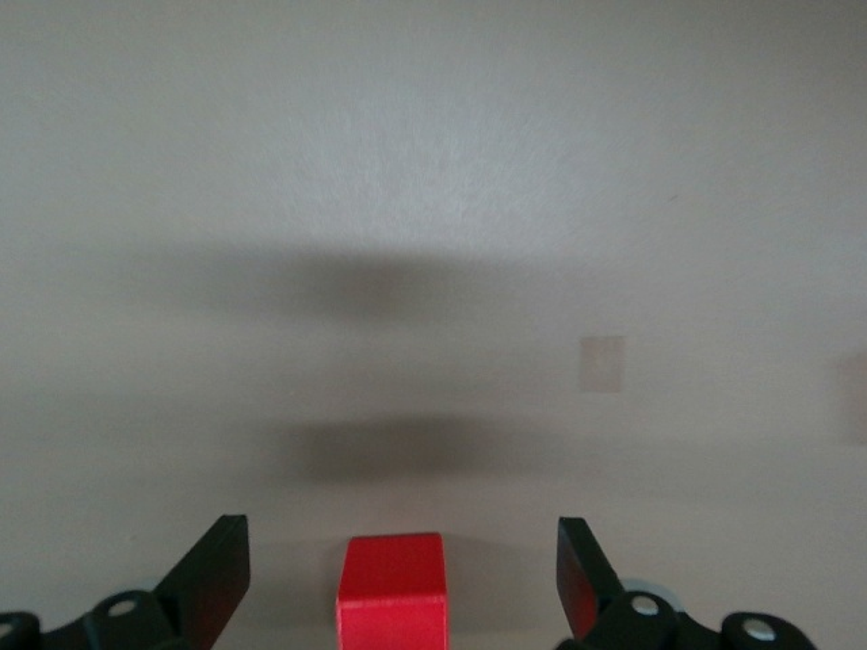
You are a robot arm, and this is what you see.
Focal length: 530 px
If the gripper were to line up with the red cube seen at (x=392, y=588), would it shift left or right?
Left.

Find the gripper-frame vertical offset from the pointing axis to the red cube seen at (x=392, y=588).
Down 6.1 centimeters.

how far forward along the approach axis is the red cube seen at (x=392, y=588) relative to the finger tips
6.8 centimeters.

